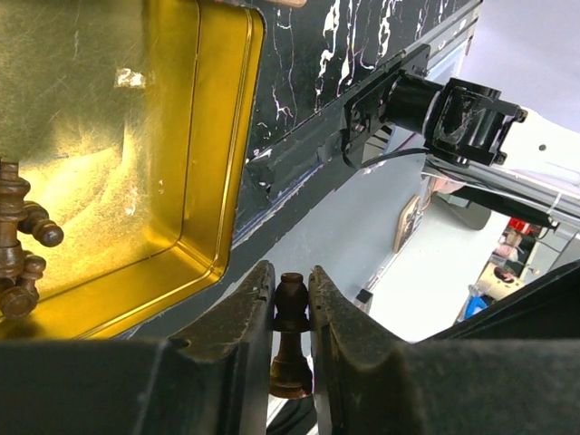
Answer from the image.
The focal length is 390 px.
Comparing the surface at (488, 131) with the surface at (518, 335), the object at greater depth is the surface at (488, 131).
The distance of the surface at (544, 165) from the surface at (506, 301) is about 331 mm.
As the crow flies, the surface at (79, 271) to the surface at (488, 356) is 246 mm.
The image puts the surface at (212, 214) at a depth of 259 mm.
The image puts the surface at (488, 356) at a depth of 32 mm.
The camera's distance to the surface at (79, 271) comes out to 233 mm.
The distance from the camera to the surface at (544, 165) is 394 mm.
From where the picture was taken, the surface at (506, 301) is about 133 mm away.
